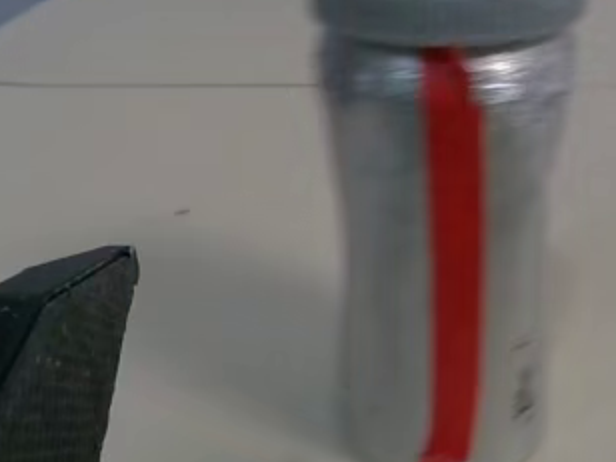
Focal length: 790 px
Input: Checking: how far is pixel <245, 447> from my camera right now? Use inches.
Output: approximately 7.0 inches
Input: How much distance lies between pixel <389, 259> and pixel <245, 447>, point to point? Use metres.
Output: approximately 0.059 metres
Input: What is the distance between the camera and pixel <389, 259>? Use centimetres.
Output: approximately 14.9 centimetres
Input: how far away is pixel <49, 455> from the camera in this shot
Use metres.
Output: approximately 0.073 metres
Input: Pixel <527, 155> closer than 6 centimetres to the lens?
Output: nope
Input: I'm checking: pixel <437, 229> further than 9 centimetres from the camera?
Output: yep
